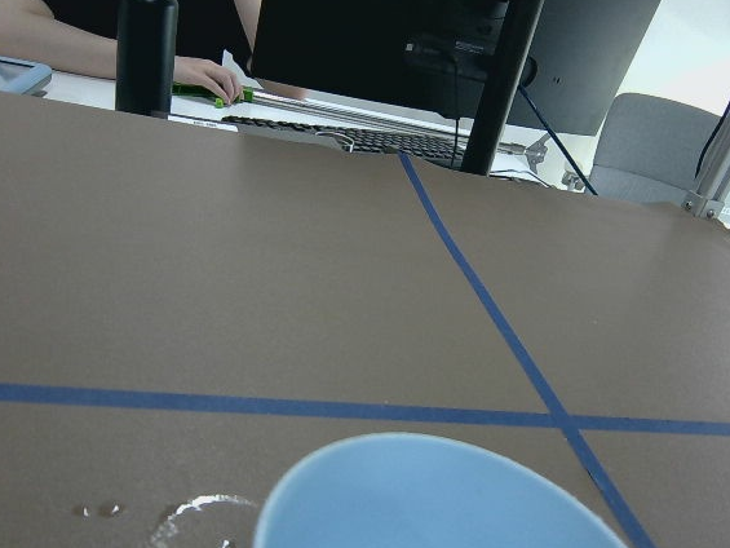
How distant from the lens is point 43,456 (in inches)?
8.35

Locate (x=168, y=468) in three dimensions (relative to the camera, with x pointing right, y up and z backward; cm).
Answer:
(-7.2, -7.1, -22.0)

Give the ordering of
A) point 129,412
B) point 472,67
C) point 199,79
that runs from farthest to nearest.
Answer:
point 199,79, point 472,67, point 129,412

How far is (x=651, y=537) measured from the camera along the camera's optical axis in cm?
24.1

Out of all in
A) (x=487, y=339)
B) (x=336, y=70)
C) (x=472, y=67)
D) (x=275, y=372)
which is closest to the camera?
(x=275, y=372)

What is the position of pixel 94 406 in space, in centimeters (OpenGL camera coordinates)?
(-10.7, -5.3, -23.9)

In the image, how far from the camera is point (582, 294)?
1.444 feet

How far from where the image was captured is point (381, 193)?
1.753 ft

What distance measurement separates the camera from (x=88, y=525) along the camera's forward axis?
193 mm

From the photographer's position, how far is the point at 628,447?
29.0 cm

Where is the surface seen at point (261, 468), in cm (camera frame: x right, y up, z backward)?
(-4.0, -7.5, -22.9)

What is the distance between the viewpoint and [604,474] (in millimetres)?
268

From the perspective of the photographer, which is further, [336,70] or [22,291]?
[336,70]

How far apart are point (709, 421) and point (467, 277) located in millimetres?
173

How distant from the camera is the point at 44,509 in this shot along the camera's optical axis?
19.4 cm

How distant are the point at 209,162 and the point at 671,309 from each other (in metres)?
0.388

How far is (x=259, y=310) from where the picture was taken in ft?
1.063

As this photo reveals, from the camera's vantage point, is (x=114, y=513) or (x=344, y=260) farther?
(x=344, y=260)

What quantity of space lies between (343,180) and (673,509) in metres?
0.373

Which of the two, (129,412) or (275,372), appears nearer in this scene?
(129,412)

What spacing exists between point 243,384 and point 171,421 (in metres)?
0.039

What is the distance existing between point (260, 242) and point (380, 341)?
0.122 metres

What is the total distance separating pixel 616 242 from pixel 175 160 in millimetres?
406
